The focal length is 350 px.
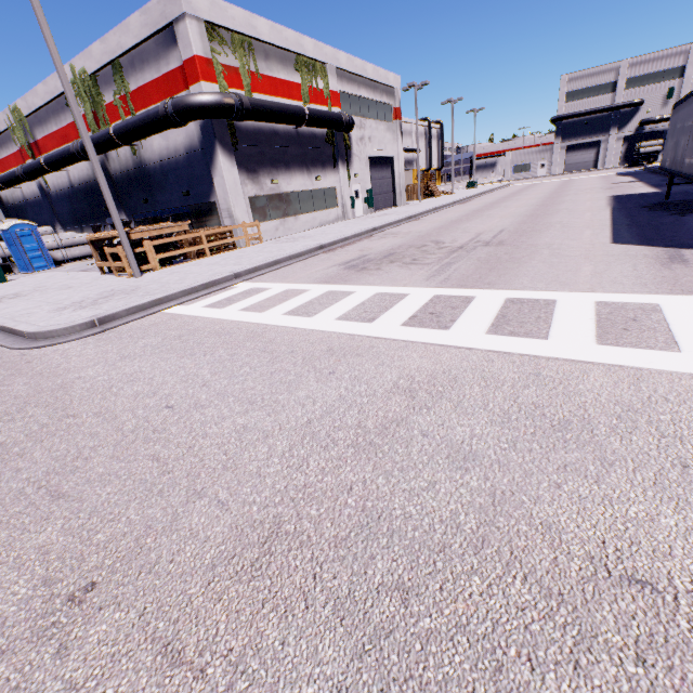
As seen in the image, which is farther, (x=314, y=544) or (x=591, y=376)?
(x=591, y=376)

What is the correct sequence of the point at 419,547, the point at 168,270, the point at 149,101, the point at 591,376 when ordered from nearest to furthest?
the point at 419,547 → the point at 591,376 → the point at 168,270 → the point at 149,101

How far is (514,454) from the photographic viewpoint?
9.87 feet

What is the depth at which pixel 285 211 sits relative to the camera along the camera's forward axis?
22141 mm

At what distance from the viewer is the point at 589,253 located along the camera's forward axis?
351 inches

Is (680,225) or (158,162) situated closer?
(680,225)

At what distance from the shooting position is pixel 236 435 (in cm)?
376

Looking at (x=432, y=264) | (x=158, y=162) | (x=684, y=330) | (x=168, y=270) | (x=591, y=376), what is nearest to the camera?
(x=591, y=376)

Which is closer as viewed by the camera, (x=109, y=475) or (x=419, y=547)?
(x=419, y=547)

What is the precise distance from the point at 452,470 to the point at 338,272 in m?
8.60

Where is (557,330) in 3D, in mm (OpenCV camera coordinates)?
(3101, -231, 5102)

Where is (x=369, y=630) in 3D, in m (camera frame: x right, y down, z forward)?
(0.13, 1.60, 1.95)

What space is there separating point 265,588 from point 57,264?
1171 inches

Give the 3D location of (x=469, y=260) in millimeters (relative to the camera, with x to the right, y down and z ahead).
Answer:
(3539, -2479, 9977)

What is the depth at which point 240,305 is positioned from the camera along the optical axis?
862 cm

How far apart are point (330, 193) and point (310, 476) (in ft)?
85.6

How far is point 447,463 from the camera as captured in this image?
3.01 m

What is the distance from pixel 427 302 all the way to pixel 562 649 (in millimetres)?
5816

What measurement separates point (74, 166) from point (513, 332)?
107ft

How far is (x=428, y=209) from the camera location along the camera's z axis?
992 inches

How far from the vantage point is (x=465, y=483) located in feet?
9.16

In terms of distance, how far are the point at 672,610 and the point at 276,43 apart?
1029 inches

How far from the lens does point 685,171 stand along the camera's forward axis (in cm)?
1184
